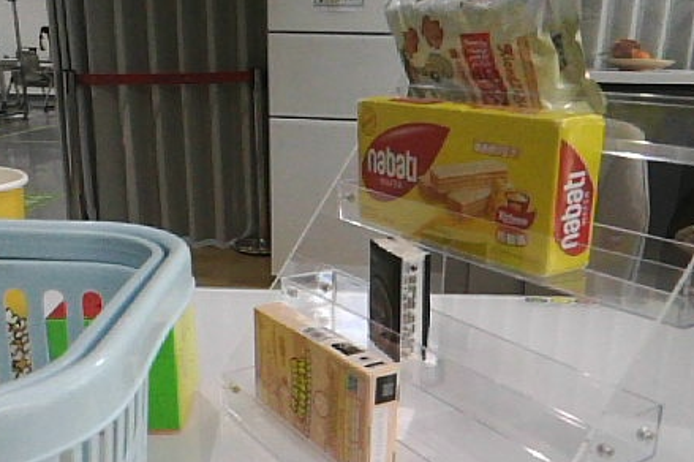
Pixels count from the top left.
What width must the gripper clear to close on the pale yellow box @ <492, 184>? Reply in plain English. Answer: 9.1 cm or so.
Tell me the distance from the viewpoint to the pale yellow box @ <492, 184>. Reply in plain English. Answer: I'd estimate 47.8 cm.
